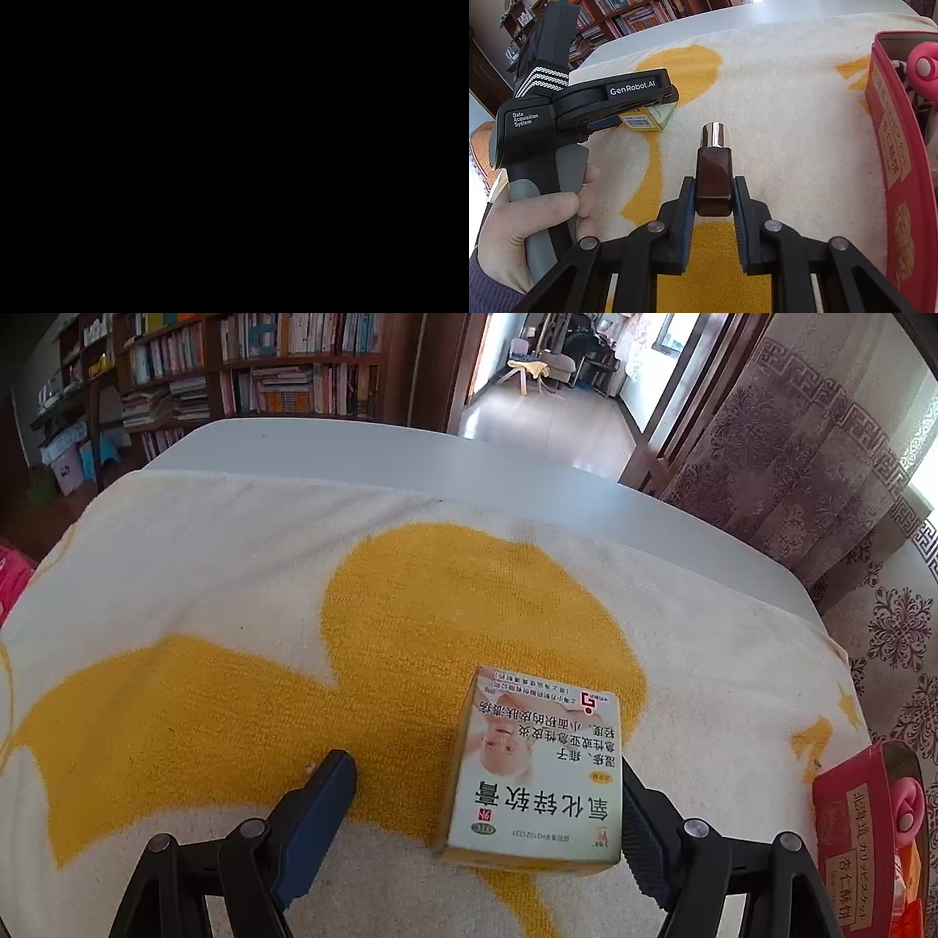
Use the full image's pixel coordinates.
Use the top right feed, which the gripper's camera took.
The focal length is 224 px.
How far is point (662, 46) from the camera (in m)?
0.363
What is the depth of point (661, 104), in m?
0.204
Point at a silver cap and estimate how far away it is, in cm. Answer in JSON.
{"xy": [715, 135], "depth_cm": 13.5}
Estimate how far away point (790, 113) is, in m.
0.185
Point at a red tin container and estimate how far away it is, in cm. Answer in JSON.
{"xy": [899, 169], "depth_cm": 9.4}
